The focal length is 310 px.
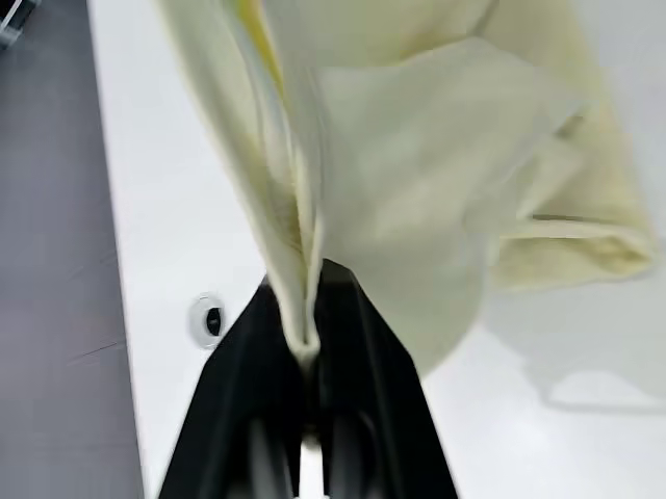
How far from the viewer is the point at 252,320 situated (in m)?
0.06

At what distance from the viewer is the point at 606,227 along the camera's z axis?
171mm

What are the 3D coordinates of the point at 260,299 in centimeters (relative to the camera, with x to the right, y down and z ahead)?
(-1.5, 0.7, 6.2)

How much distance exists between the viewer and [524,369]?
7.70 inches

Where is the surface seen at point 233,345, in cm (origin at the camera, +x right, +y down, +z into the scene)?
(-1.8, 1.5, 5.7)

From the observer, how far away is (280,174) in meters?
0.08

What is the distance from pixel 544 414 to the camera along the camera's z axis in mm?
193

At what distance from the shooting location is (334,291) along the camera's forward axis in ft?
0.21

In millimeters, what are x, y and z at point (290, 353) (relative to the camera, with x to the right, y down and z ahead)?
(-8, 17, 58)

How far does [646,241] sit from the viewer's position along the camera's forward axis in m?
0.17

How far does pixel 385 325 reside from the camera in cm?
6.1

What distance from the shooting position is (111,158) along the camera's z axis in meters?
0.51
